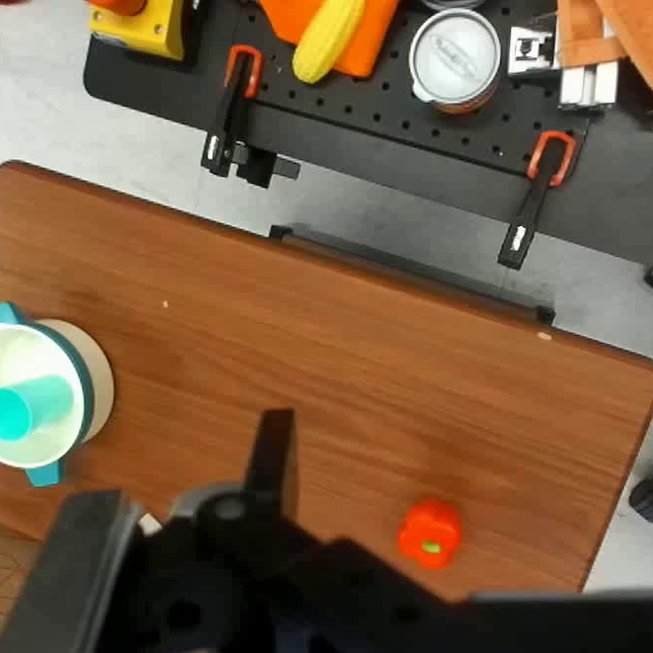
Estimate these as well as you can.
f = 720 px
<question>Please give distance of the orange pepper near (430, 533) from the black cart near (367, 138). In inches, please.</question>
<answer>~13.0 in</answer>
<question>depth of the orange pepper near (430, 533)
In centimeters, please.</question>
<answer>~57.1 cm</answer>
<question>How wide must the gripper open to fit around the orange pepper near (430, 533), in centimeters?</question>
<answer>~5.0 cm</answer>
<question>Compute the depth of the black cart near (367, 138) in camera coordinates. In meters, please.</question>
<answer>~0.613 m</answer>
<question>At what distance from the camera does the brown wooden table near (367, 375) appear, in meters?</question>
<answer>~0.605 m</answer>
